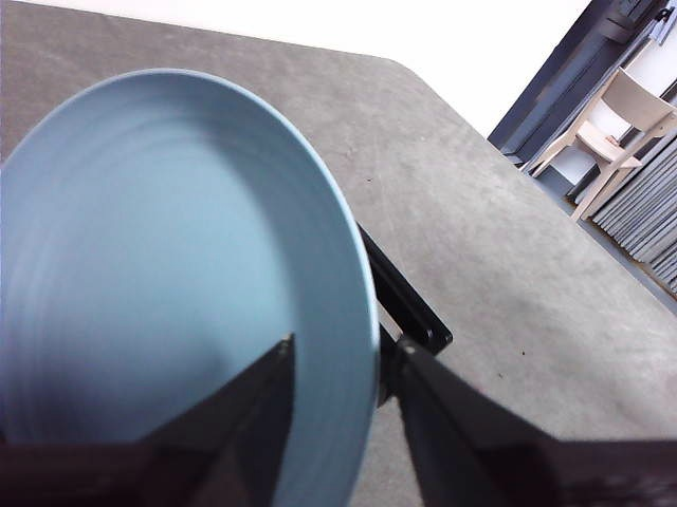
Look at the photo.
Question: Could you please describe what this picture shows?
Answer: A pale blue plate is tilted up close to the camera above a mottled grey surface, with black objects behind it and a light wooden chair in the background.

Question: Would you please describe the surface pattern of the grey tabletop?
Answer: Mottled, like concrete or stone.

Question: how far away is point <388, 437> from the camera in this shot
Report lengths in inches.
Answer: Roughly 12.6 in.

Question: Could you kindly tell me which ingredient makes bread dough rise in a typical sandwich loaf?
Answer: Yeast.

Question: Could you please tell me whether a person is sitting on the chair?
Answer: No, it's empty.

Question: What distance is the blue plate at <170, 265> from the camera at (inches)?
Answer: Roughly 6.9 in.

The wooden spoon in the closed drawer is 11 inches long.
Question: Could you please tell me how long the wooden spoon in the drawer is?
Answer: The wooden spoon is 11 inches long.

